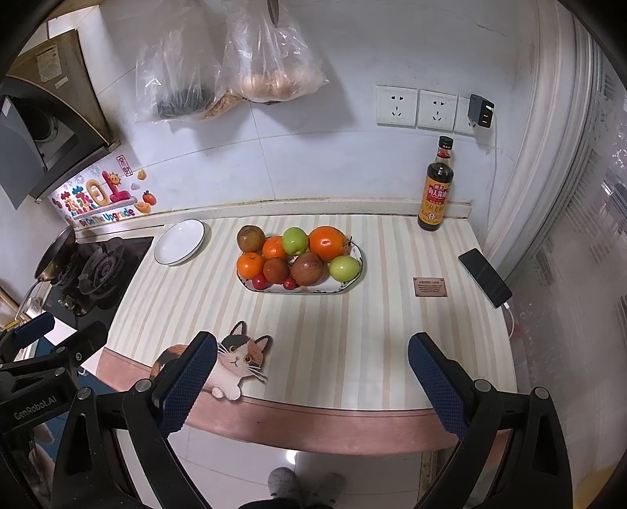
Question: How do the oval dish at [313, 291] and the empty white round plate at [179, 241] compare, which is closer to the camera?
Answer: The oval dish.

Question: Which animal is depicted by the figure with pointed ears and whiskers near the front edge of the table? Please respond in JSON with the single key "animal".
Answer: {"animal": "cat"}

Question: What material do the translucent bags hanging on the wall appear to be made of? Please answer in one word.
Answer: Plastic

Question: How far is the dark sauce bottle at [435, 187] from where the picture was taken?
Answer: 47.4 cm.

Question: The spot at pixel [268, 163] is how far from the camera?
Answer: 55.5 cm.

Question: Estimate how far the empty white round plate at [179, 241] lies from the dark sauce bottle at [435, 187] in the physical scene.
Answer: 70.9 cm.

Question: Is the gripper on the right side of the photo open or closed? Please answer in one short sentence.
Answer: The gripper is open.

